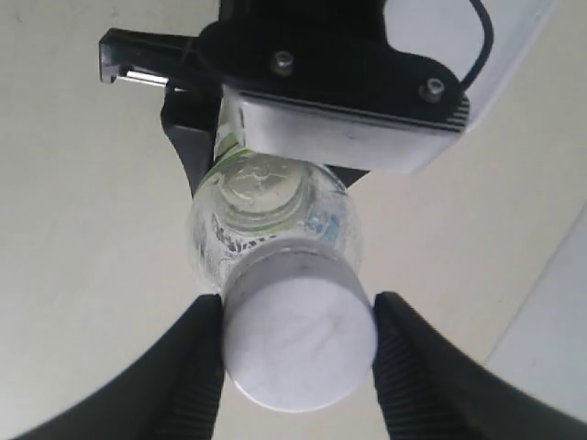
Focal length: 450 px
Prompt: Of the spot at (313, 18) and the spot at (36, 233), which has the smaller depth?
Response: The spot at (313, 18)

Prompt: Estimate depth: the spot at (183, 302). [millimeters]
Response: 346mm

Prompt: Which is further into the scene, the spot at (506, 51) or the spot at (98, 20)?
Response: The spot at (506, 51)

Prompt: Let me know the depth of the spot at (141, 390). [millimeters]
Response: 73mm

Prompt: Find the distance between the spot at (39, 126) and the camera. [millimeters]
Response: 275mm

